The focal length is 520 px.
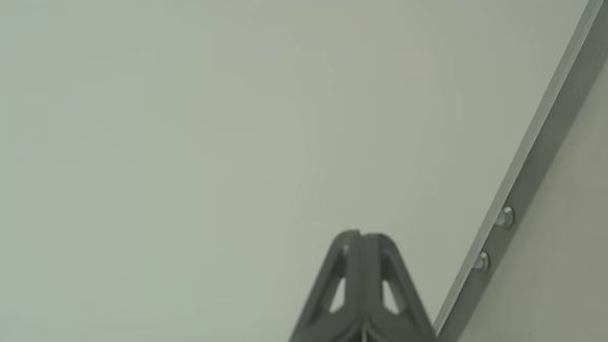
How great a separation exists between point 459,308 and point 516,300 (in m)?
0.183

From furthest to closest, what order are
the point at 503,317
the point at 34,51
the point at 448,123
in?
the point at 503,317 → the point at 448,123 → the point at 34,51

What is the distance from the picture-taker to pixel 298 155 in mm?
709

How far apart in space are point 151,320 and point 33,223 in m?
0.236

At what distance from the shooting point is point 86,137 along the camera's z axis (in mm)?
668

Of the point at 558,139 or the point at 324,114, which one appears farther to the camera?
the point at 558,139

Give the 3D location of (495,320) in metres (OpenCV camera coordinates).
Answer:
(0.329, 0.256, 0.833)

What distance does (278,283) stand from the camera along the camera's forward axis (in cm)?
81.6

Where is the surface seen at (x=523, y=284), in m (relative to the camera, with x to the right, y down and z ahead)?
(0.349, 0.180, 0.775)

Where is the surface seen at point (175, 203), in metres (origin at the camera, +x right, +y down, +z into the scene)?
(-0.177, 0.047, 0.729)

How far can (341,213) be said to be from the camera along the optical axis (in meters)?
0.761

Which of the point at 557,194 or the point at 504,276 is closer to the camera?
the point at 557,194

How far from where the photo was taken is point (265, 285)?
2.678 ft

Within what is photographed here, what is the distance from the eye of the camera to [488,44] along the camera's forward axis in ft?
2.126

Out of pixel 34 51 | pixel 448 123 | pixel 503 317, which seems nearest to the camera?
pixel 34 51

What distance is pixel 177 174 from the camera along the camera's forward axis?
2.322 ft

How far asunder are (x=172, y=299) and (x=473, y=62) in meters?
0.573

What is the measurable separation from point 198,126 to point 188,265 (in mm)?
231

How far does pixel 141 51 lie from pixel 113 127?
0.107m

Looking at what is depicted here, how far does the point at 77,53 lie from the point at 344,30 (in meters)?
0.313

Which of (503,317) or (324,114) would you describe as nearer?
(324,114)

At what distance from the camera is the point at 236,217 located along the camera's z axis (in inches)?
29.54

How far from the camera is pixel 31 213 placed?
2.337ft
